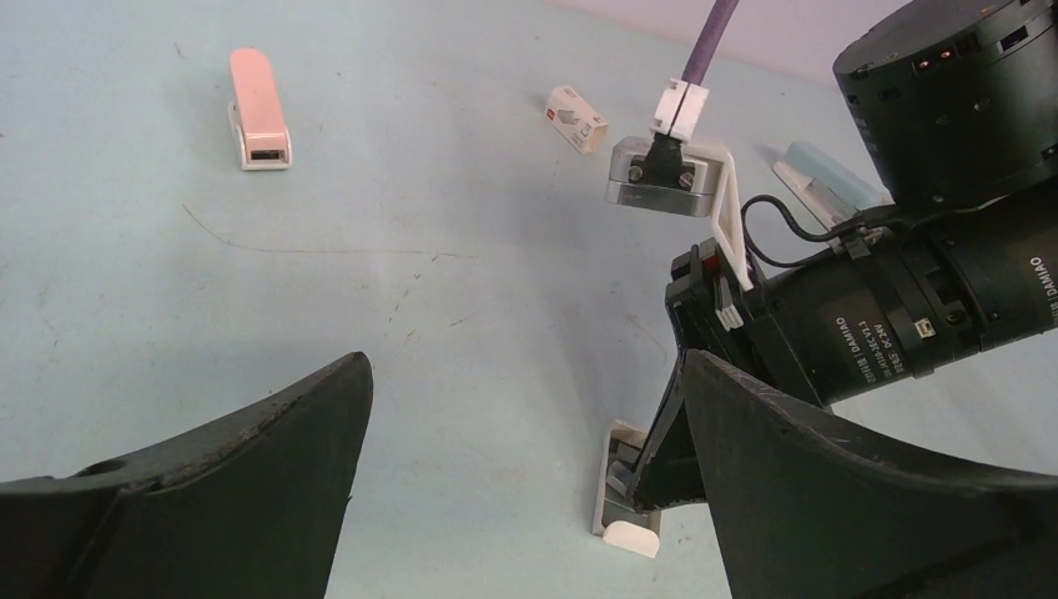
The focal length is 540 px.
longest dimension the pink stapler at (255, 112)
Round it.
Around 7 centimeters
I'm curious how wide the pink stapler at (255, 112) is. Round it.
Around 3 centimeters
Say the depth of the pink stapler at (255, 112). Round it.
Around 30 centimeters
